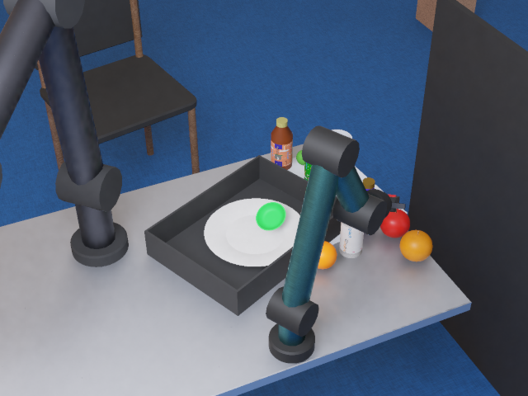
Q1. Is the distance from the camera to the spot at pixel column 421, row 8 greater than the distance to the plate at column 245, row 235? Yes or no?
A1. Yes.

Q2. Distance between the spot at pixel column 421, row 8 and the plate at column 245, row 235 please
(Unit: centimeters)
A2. Somewhere around 263 cm.

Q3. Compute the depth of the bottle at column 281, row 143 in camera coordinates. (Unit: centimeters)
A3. Estimated at 222 cm.

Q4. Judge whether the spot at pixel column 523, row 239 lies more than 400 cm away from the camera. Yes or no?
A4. No.

